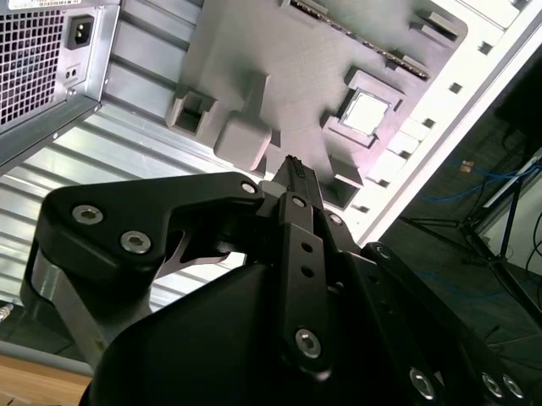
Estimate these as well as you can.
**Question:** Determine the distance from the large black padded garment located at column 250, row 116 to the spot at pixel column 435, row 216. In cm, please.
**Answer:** Not in the image.

